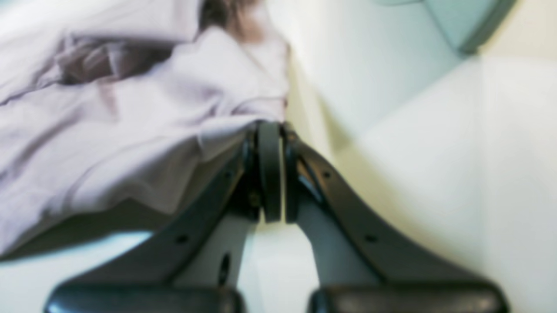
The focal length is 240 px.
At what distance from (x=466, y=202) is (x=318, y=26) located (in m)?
0.235

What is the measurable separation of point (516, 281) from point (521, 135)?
0.420 feet

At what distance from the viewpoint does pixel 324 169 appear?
0.085m

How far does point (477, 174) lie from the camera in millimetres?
199

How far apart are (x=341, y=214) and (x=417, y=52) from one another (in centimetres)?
26.9

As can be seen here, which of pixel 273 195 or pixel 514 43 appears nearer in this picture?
pixel 273 195

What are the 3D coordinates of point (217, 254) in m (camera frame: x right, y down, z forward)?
(-0.017, 0.027, 0.065)

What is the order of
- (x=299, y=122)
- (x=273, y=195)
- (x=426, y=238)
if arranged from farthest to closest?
(x=299, y=122), (x=426, y=238), (x=273, y=195)

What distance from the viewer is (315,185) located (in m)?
0.079

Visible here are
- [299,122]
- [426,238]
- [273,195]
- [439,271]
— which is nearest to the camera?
[439,271]

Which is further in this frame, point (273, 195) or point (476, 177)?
point (476, 177)

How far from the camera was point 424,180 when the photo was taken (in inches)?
7.78

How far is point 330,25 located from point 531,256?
0.922 feet

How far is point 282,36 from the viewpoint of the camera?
0.885 ft

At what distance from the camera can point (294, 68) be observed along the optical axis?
0.830 feet

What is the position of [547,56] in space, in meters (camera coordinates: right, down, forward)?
(0.291, -0.109, 0.252)

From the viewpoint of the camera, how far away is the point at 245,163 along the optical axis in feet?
0.298

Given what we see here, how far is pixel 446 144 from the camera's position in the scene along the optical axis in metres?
0.211

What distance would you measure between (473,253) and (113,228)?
26.9 centimetres

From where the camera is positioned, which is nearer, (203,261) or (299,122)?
(203,261)

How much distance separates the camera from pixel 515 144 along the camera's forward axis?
209mm

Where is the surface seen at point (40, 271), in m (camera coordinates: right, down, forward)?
(-0.180, 0.086, 0.176)

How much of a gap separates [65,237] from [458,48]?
1.293 feet
